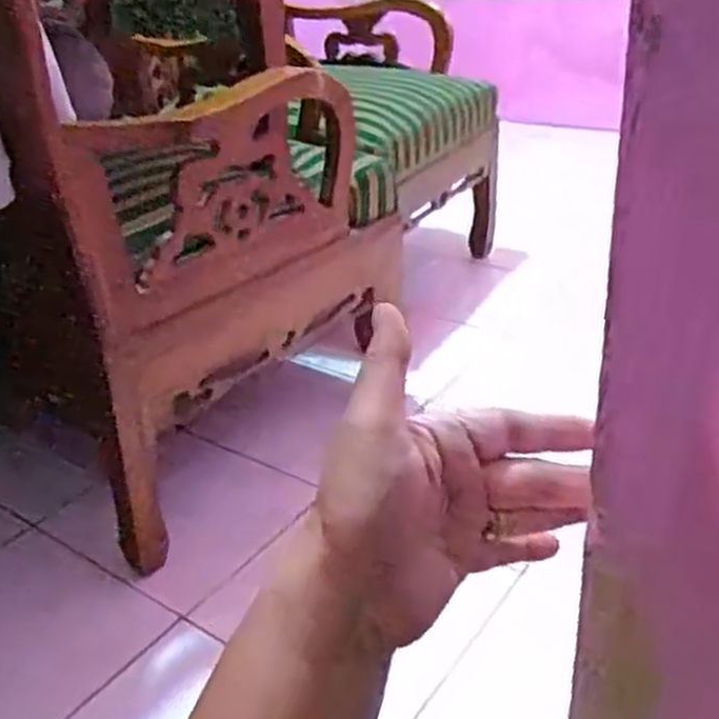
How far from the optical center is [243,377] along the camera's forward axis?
111.7cm

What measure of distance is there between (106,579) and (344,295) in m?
0.513

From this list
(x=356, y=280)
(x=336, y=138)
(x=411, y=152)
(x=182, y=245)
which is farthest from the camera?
(x=411, y=152)

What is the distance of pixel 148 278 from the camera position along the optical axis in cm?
92.4

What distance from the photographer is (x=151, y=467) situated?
3.357 feet

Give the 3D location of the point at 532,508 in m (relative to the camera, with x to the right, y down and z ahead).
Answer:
(0.075, 0.065, 0.382)

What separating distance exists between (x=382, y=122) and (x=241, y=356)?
572 millimetres

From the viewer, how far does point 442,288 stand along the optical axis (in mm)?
1757

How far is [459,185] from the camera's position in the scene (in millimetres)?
1700

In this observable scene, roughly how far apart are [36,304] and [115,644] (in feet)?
1.627

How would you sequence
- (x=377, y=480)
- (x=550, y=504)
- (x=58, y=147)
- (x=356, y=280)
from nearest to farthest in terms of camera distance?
(x=377, y=480) < (x=550, y=504) < (x=58, y=147) < (x=356, y=280)

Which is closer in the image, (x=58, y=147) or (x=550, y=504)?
(x=550, y=504)

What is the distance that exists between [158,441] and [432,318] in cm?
86.5

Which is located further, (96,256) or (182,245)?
(182,245)

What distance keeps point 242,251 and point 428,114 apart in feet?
2.143

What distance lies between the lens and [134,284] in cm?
90.2

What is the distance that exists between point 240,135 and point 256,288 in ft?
0.657

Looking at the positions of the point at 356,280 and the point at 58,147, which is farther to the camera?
the point at 356,280

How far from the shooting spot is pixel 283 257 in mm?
1108

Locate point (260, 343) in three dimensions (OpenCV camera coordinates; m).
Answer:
(-0.134, -0.022, 1.121)

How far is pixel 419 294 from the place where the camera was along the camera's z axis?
171.8 centimetres

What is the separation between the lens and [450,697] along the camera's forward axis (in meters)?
0.923

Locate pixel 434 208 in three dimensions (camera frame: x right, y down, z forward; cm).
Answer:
(14.7, -30.1, 167.1)
